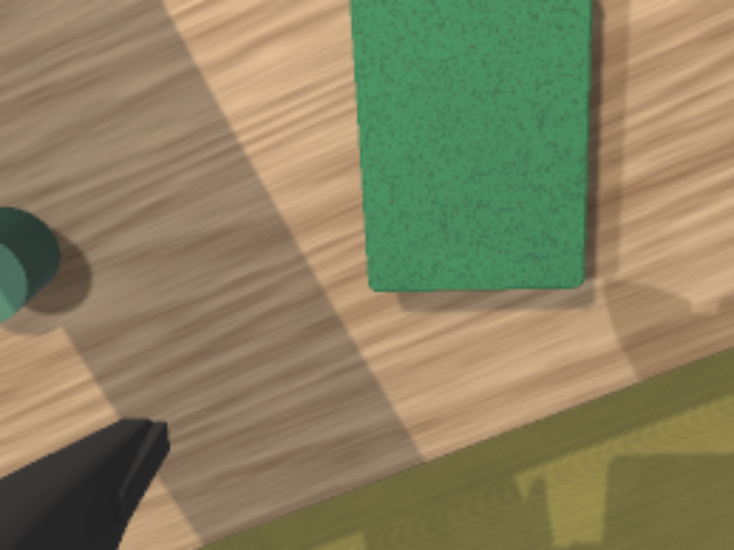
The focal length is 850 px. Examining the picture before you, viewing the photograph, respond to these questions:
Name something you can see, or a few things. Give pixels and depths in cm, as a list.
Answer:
- sponge (471, 111): 25.3 cm

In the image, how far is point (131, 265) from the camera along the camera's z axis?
1.079ft

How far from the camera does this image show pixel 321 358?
1.105 feet

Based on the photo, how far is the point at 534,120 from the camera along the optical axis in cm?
25.2

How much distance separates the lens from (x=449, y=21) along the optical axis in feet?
0.797

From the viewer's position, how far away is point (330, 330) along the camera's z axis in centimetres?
33.1

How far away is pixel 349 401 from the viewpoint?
1.127 feet

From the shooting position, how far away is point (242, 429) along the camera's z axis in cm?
35.4
